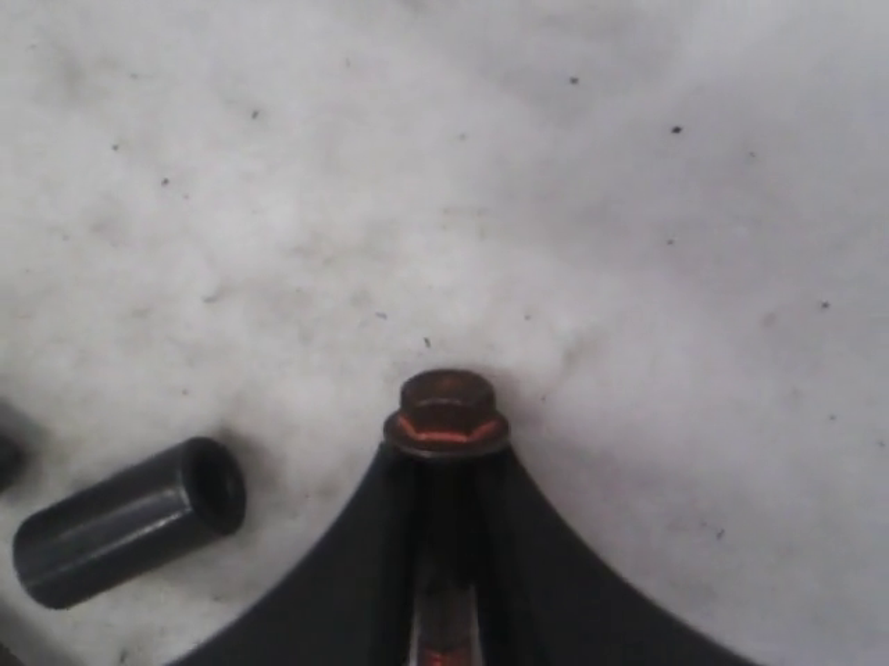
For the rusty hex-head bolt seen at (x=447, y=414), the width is 1.7 cm.
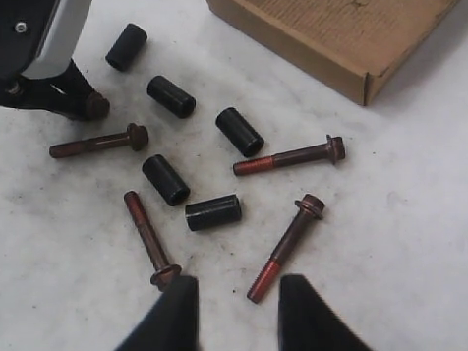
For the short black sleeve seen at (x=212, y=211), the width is 1.7 cm.
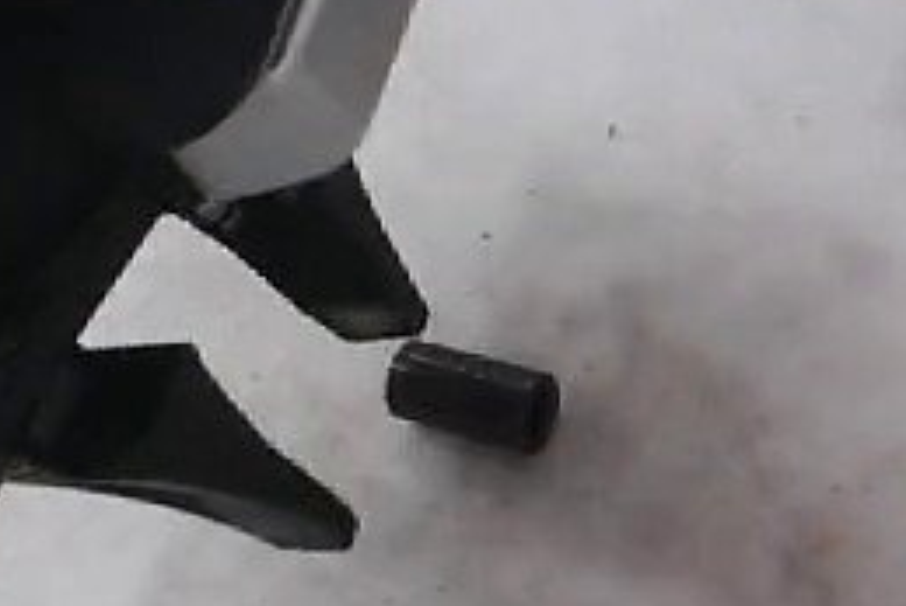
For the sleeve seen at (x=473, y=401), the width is 1.9 cm.
